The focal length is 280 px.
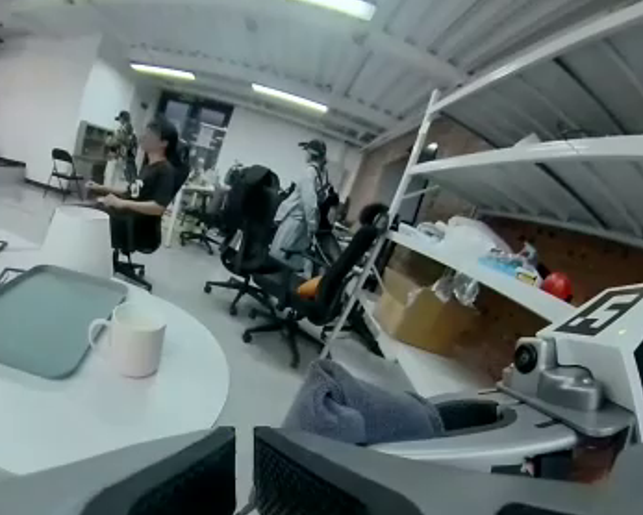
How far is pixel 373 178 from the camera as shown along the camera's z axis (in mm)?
4661

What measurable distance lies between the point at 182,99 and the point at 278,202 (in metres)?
4.01

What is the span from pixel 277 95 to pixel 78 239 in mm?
4507

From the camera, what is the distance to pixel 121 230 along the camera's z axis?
4.636 ft

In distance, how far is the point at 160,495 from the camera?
0.05 metres

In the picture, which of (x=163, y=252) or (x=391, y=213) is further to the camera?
(x=163, y=252)

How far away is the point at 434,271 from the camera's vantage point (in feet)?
7.23

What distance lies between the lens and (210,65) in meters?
3.83

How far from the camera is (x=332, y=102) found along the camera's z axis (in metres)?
4.32

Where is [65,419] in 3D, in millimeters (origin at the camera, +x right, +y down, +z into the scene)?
(-285, 187, 201)

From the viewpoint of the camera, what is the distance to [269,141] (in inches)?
186.97

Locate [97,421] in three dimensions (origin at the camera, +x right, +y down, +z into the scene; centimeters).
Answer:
(-25.6, 19.5, 22.6)

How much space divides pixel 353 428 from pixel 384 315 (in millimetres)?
1176

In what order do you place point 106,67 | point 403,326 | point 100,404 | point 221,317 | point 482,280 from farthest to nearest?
point 106,67
point 221,317
point 403,326
point 482,280
point 100,404

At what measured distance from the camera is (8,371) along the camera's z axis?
0.20 metres

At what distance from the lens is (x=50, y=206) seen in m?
2.54

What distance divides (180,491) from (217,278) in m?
2.72

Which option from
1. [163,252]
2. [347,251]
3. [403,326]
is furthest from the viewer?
[163,252]

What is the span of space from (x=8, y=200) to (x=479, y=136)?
15.884ft

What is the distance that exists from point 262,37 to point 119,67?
106.09 inches

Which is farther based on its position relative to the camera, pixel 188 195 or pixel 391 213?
pixel 188 195

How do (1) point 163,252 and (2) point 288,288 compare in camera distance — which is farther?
(1) point 163,252

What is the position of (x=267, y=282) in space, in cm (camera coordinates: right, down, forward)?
(-33.7, 15.8, 176.6)
